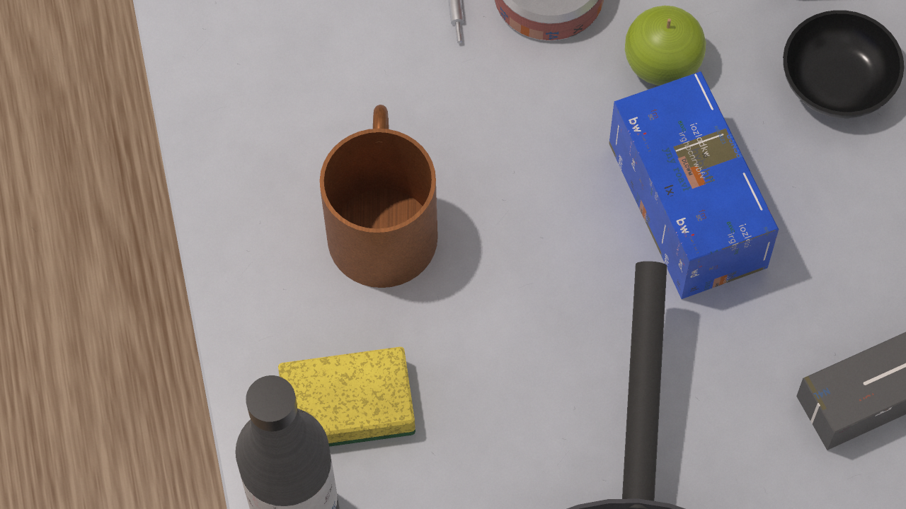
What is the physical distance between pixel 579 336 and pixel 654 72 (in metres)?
0.208

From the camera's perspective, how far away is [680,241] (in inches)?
63.07

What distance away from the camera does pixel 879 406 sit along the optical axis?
1583 millimetres

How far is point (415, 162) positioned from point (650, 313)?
20.1 centimetres

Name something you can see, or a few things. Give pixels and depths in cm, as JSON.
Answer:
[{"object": "mug", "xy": [379, 196], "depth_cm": 168.9}, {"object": "plug", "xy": [456, 17], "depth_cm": 174.5}]

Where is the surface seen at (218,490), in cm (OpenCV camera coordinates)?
(-25.2, 25.4, 246.1)

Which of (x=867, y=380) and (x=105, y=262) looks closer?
(x=867, y=380)

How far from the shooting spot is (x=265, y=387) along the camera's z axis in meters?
1.384

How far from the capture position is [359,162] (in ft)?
5.395

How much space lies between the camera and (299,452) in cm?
143.1

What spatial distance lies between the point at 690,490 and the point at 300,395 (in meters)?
0.280

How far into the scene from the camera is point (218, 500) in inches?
96.71

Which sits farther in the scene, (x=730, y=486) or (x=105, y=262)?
(x=105, y=262)

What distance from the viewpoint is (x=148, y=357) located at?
252.6cm

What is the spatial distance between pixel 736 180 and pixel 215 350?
15.40 inches

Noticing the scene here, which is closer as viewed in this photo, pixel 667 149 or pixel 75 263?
pixel 667 149

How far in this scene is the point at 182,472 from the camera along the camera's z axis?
2.470m

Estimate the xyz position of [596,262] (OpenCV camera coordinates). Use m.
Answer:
(0.105, 0.006, 1.670)
